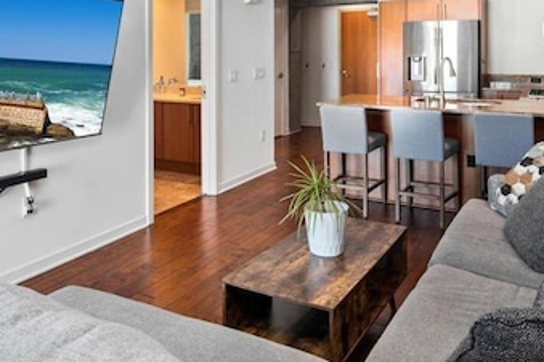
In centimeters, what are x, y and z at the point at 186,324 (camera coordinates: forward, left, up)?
(190, 27, -46)

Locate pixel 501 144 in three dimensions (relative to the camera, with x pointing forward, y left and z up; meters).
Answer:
(4.24, -1.69, 0.27)

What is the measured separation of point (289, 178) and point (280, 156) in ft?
4.84

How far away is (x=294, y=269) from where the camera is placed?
249 cm

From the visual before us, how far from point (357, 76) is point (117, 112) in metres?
6.46

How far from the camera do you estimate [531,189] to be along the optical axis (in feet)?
8.95

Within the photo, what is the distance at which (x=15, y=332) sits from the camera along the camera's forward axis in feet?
3.48

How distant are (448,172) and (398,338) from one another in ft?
11.3

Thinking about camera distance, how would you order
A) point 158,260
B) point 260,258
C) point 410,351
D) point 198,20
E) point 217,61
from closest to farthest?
point 410,351, point 260,258, point 158,260, point 217,61, point 198,20

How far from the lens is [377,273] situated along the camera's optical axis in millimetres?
2750

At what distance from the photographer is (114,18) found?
359 cm

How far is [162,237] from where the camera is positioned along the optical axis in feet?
14.1

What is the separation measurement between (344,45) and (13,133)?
24.6 feet

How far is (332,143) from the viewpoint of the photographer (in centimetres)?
494

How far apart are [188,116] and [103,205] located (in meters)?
2.36

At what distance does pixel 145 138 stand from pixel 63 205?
90 centimetres

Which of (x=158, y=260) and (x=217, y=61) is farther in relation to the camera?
(x=217, y=61)

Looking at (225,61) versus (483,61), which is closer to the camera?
(225,61)

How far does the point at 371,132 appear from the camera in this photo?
5.12m

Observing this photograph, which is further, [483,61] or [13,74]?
[483,61]

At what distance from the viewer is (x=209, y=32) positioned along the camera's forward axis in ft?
16.9

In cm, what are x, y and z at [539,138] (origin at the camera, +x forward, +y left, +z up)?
(447, -209, 34)

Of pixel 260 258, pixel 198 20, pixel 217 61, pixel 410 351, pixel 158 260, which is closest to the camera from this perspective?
pixel 410 351
